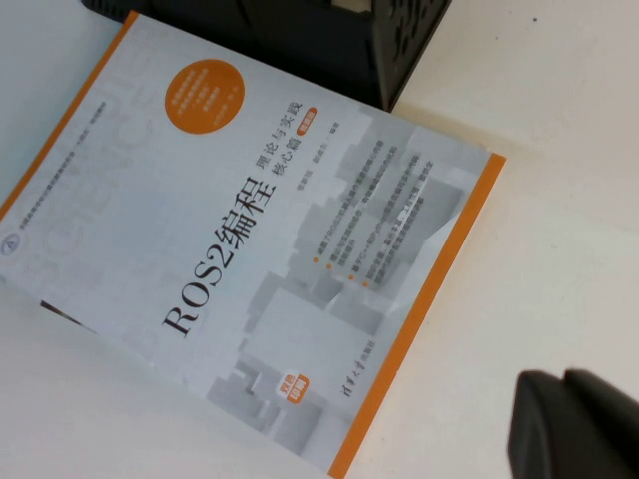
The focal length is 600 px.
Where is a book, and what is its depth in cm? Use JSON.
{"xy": [258, 230], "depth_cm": 34.2}
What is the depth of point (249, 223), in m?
0.345
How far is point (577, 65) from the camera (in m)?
0.374
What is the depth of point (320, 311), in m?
0.320
